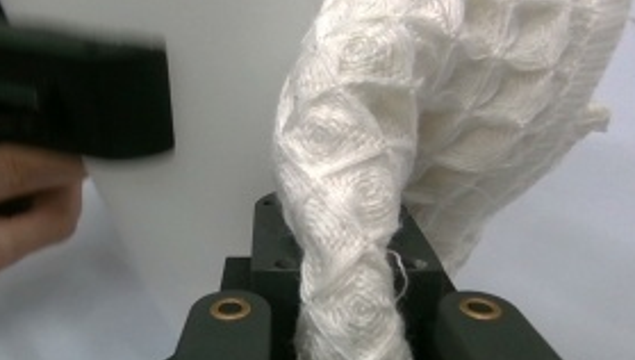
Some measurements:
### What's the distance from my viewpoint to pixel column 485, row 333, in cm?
6.7 cm.

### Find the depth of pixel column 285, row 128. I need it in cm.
7.9 cm.

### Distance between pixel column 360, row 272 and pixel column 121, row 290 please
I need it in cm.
18.4 cm.

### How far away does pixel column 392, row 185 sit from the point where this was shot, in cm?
7.7 cm.

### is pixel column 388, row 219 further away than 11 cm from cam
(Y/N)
N.

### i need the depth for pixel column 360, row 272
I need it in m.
0.071 m.

